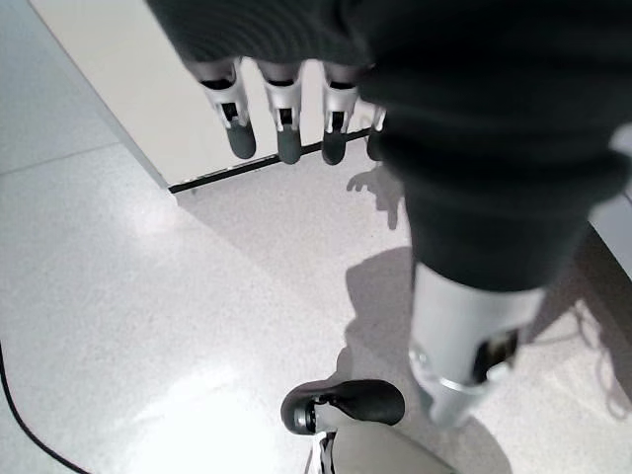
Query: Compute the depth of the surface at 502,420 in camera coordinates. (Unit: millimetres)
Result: 483 millimetres.
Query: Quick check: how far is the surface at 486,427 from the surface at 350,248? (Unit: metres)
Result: 0.359 metres.
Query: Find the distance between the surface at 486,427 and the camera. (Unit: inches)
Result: 18.9 inches.
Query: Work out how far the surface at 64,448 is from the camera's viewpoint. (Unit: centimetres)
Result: 45.7 centimetres.
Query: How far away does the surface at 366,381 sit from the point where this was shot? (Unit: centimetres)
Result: 48.7 centimetres.
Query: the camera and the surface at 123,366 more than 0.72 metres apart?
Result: No.
